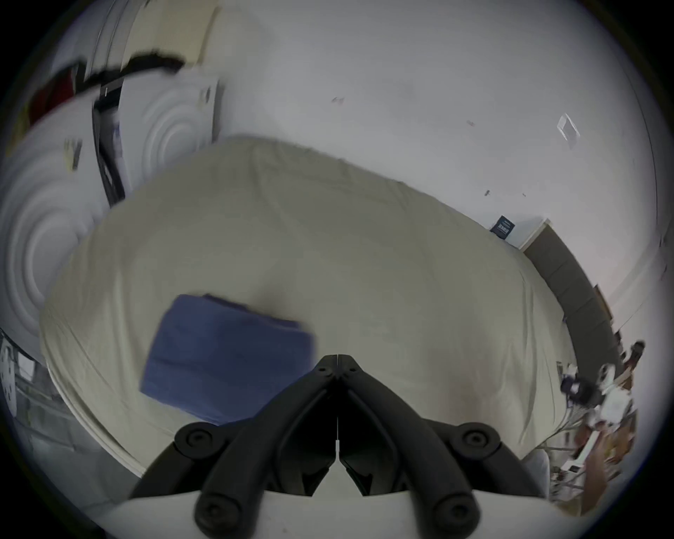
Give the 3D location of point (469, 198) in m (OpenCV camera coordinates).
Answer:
(0.807, -0.440, 0.999)

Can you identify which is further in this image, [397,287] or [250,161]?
[250,161]

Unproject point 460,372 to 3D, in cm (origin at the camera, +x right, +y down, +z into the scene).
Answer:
(29.8, 24.7, 38.3)

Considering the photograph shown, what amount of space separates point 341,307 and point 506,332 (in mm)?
628

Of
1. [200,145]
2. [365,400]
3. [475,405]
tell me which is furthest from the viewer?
[200,145]

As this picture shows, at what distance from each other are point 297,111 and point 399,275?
3.121 ft

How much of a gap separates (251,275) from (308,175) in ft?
1.781

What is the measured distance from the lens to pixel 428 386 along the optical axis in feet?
1.129

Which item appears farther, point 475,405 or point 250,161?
point 250,161

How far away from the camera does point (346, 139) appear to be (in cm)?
89.3

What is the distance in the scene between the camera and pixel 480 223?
1089 millimetres

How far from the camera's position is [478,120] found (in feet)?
2.209

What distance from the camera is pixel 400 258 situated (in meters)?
0.595

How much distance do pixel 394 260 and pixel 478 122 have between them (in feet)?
3.130

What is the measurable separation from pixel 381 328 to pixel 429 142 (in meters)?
0.979

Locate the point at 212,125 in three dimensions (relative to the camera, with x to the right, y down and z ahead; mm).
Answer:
(-662, -767, 733)

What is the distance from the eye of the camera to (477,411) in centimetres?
31.5

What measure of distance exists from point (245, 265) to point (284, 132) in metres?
0.873

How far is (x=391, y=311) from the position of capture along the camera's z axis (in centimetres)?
45.4

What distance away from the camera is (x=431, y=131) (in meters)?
0.789

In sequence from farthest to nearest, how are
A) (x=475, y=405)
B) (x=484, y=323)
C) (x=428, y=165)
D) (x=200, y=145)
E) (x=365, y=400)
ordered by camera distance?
(x=428, y=165)
(x=200, y=145)
(x=484, y=323)
(x=475, y=405)
(x=365, y=400)

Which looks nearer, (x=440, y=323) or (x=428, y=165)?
(x=440, y=323)

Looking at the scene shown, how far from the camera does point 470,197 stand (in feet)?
3.266
